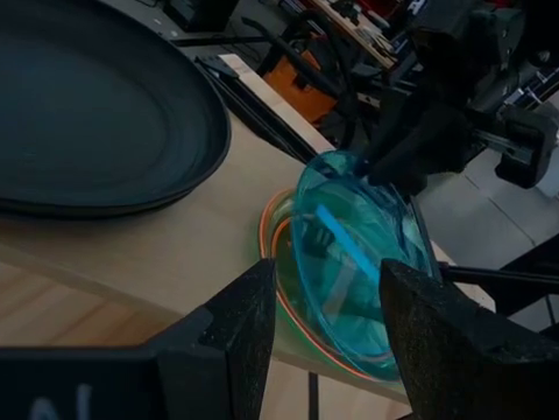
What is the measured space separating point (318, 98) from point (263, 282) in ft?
7.834

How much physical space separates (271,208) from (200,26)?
2782 millimetres

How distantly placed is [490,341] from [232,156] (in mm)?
263

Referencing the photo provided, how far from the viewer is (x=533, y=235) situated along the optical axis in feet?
11.871

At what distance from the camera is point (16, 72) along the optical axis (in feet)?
0.694

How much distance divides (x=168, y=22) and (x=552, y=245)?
2.618m

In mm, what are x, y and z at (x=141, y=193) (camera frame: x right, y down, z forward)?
(-68, -8, 191)

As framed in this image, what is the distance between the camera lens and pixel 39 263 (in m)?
0.174

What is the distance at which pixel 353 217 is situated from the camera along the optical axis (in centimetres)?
29.1

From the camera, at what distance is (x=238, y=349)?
6.4cm

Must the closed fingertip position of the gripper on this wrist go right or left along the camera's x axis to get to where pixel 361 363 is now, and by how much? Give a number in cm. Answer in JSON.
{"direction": "right", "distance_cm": 3.2}

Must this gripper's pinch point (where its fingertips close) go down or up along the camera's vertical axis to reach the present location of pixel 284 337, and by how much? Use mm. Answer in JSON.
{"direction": "down", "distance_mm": 54}

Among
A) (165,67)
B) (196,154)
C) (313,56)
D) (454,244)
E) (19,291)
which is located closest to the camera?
(196,154)

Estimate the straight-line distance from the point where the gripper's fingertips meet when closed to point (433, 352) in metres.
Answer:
0.040

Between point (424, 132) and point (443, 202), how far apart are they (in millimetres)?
3263

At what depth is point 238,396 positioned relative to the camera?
65 millimetres

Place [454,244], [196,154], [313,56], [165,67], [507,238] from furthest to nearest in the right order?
[507,238]
[454,244]
[313,56]
[165,67]
[196,154]

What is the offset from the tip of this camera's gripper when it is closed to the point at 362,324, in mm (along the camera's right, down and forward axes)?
(38, 54, 133)

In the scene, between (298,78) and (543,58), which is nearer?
(543,58)

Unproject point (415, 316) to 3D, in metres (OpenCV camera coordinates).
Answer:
(0.030, 0.023, 0.080)

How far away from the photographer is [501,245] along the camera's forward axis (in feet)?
10.856

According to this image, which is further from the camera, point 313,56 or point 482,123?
point 313,56

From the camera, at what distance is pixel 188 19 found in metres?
2.597

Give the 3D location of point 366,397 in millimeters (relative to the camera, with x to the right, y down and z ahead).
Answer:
(99, 212, 419)

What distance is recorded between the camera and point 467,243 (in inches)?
118.13

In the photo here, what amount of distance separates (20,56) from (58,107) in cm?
4.0

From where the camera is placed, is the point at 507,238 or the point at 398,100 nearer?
the point at 398,100
